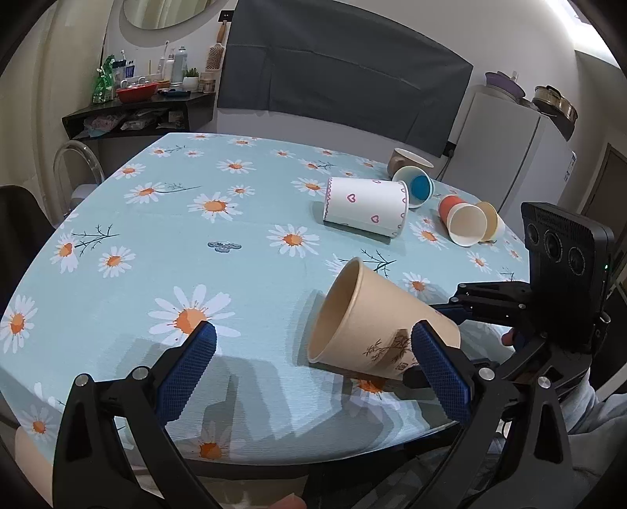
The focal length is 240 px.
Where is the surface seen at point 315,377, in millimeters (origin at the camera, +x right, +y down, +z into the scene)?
(2, 79, 143)

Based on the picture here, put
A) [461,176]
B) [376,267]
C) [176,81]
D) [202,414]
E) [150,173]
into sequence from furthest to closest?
[461,176]
[176,81]
[150,173]
[376,267]
[202,414]

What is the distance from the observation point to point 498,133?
2.528ft

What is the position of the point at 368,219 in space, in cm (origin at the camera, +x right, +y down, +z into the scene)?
(6.2, -3.9, 26.2)

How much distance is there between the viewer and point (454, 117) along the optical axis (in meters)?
0.967

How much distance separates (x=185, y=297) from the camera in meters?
0.162

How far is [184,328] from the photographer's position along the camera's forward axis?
143mm

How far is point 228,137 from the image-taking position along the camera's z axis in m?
0.488

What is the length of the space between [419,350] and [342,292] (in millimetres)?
76

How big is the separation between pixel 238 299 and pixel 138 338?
0.082 meters

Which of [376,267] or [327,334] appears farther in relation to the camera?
[376,267]

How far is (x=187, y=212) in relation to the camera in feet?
0.789

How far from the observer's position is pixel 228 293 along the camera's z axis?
177 mm

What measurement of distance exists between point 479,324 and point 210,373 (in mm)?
263

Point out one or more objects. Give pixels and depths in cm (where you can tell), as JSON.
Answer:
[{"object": "yellow cup", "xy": [492, 225], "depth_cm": 35.7}, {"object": "brown mug", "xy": [408, 161]}, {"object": "daisy tablecloth", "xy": [176, 235], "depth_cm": 20.9}, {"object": "blue-lined cup", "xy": [415, 190], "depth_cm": 40.5}, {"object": "orange cup", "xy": [461, 221], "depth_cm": 34.6}]

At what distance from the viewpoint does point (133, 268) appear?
0.164m

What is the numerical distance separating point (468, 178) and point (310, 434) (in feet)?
4.242
